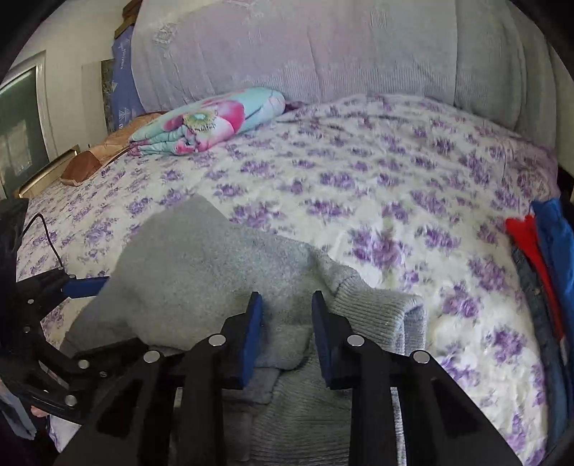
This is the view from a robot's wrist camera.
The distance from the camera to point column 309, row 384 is 0.09 m.
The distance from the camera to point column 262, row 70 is 0.63 m.
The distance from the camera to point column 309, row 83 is 0.62 m.
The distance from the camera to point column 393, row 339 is 0.09 m.
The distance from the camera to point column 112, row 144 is 0.59 m.
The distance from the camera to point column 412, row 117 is 0.46 m.
